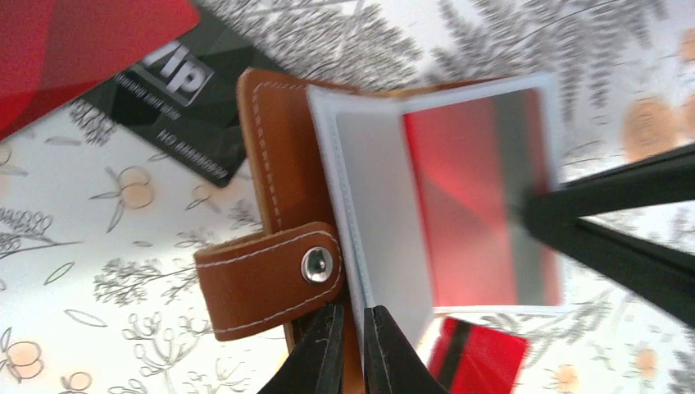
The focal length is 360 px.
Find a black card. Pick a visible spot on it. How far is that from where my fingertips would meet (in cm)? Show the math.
Where the fingertips would meet: pixel (355, 324), depth ~ 9.5 cm
Black card: pixel (170, 98), depth ~ 12.9 cm
Forward = object depth - fingertip depth = 12.9 - 9.5 = 3.4 cm
Right of the fingertips ~ -6.7 cm
Down from the fingertips ~ -7.0 cm
Straight-line distance = sqrt(forward**2 + right**2 + down**2) = sqrt(3.4**2 + (-6.7)**2 + (-7.0)**2) = 10.3 cm
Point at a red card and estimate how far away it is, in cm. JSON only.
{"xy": [73, 40], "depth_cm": 11.9}
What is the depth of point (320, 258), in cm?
9.3
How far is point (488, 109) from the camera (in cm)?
13.2
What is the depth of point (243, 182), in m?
0.14
